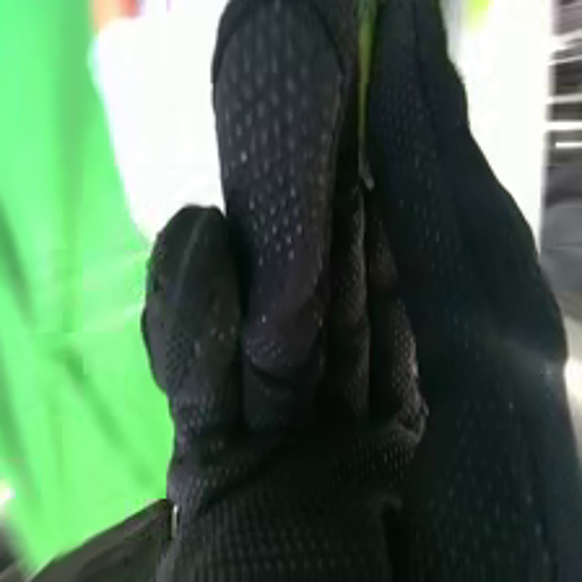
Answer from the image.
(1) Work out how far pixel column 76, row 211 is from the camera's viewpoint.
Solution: Around 34.3 inches
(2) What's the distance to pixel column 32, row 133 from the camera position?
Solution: Around 31.4 inches
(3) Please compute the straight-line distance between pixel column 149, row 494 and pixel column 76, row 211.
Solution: Around 24.7 inches
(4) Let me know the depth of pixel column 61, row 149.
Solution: Around 32.7 inches
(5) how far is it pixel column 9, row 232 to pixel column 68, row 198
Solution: Around 5.8 inches
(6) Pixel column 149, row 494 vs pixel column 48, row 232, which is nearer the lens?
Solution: Pixel column 48, row 232
